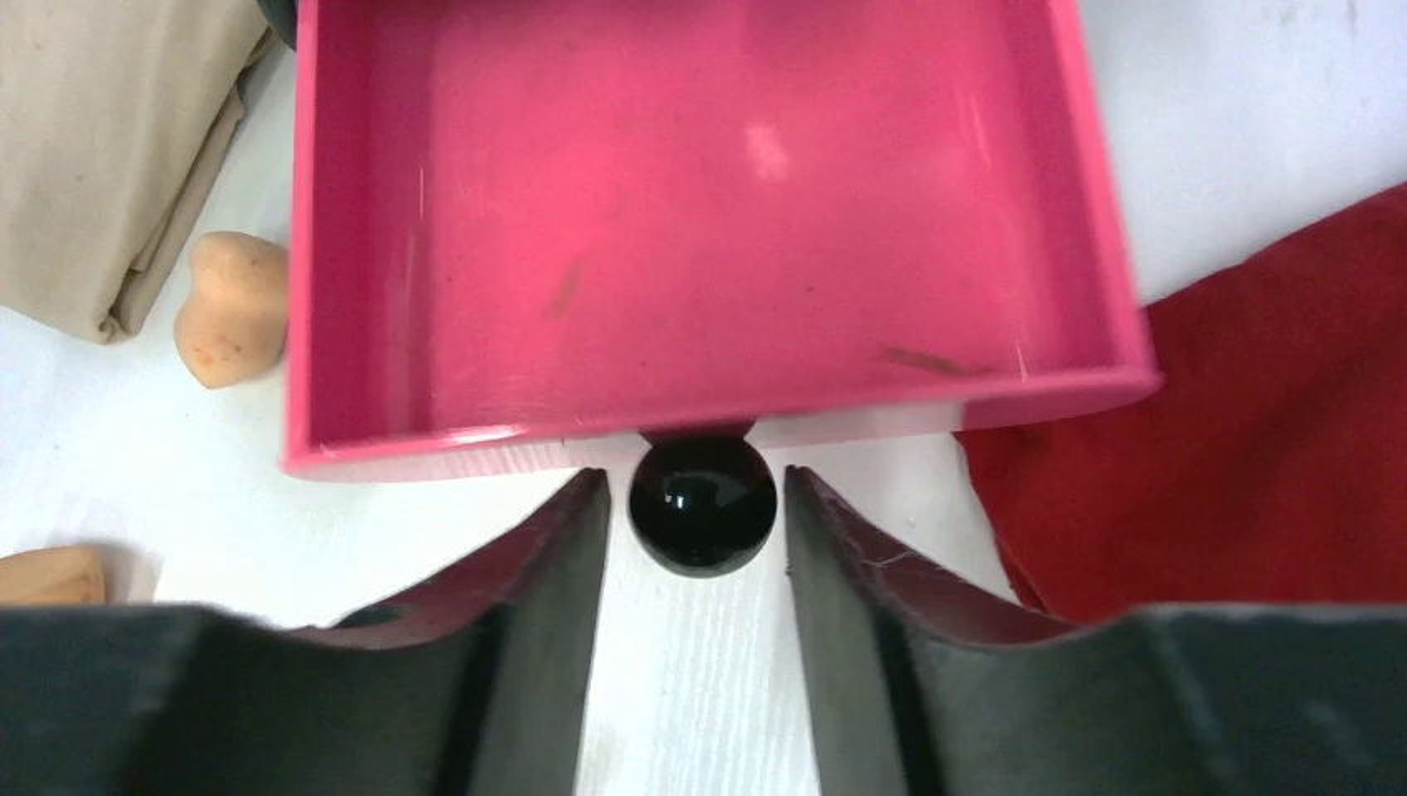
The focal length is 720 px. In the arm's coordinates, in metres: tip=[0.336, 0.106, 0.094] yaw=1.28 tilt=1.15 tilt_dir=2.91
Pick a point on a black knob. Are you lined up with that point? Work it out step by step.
Black knob: pixel (701, 485)
Going straight down, the gripper lands at: (692, 481)
Error right in the picture ≈ 0.004 m
Error up in the picture ≈ -0.004 m
Picture right, in the arm's axes = (cos(yaw), sin(yaw)) = (cos(1.28), sin(1.28)) = (0.287, 0.958)
Picture up, in the arm's axes = (-sin(yaw), cos(yaw)) = (-0.958, 0.287)
Move = error right × picture right + error up × picture up = 0.004 × (0.287, 0.958) + (-0.004) × (-0.958, 0.287) = (0.005, 0.003) m
Target = tip + move = (0.336, 0.106) + (0.005, 0.003) = (0.341, 0.109) m
Distance to move = √(0.005² + 0.003²) = 0.006 m
Lined up (within 0.02 m)? 0.006 < 0.02, so yes
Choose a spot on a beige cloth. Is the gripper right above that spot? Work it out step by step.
Beige cloth: pixel (120, 67)
Going straight down, the gripper lands at: (692, 481)
Error right in the picture ≈ -0.235 m
Error up in the picture ≈ 0.177 m
Picture right, in the arm's axes = (cos(yaw), sin(yaw)) = (cos(1.28), sin(1.28)) = (0.287, 0.958)
Picture up, in the arm's axes = (-sin(yaw), cos(yaw)) = (-0.958, 0.287)
Move = error right × picture right + error up × picture up = -0.235 × (0.287, 0.958) + 0.177 × (-0.958, 0.287) = (-0.237, -0.174) m
Target = tip + move = (0.336, 0.106) + (-0.237, -0.174) = (0.099, -0.068) m
Distance to move = √((-0.237)² + (-0.174)²) = 0.294 m
Lined up (within 0.02 m)? 0.294 ≥ 0.02, so no
